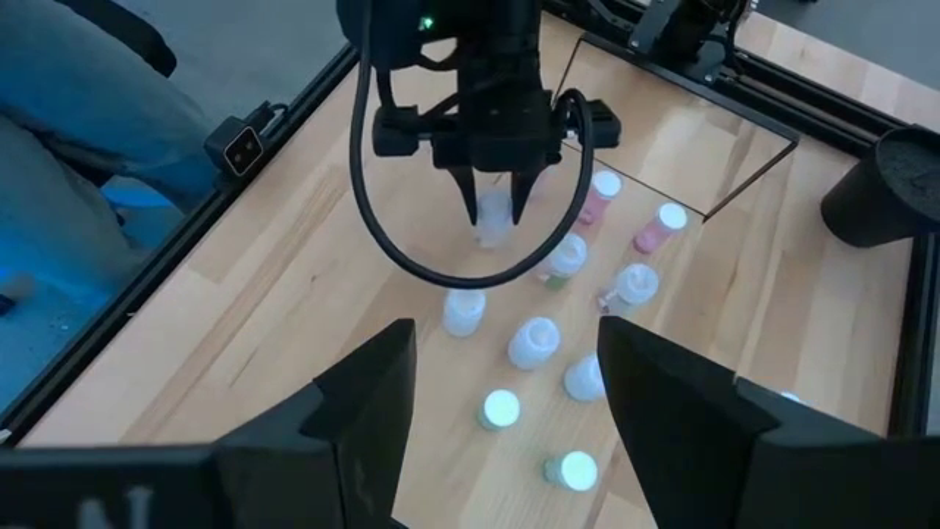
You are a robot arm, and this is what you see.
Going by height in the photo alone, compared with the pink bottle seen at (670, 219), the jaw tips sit lower.
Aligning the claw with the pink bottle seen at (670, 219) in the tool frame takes 175 millimetres to the right and 59 millimetres down.
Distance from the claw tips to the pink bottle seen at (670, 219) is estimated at 377 millimetres.
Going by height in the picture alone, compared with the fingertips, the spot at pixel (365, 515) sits lower.
